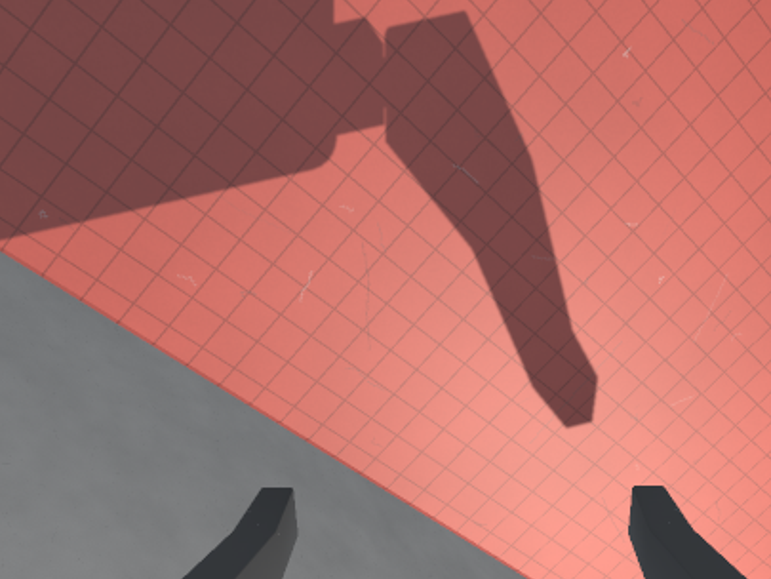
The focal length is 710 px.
Operator: What distance is the spot at pixel x=315, y=320 from the robot's fingertips? Report lengths in centimeters. Use a full sentence.
Robot: From the end effector fingertips to the spot at pixel x=315, y=320 it is 6.6 centimetres.
Operator: What is the full left/right, up/down, forward/back move of the jaws toward the spot at pixel x=482, y=288? Report lengths in centimeters. Use a full sentence.
Robot: The three-part move needed to put the fingertips on the spot at pixel x=482, y=288 is 0.5 centimetres to the right, 6.0 centimetres up and 1.6 centimetres forward.
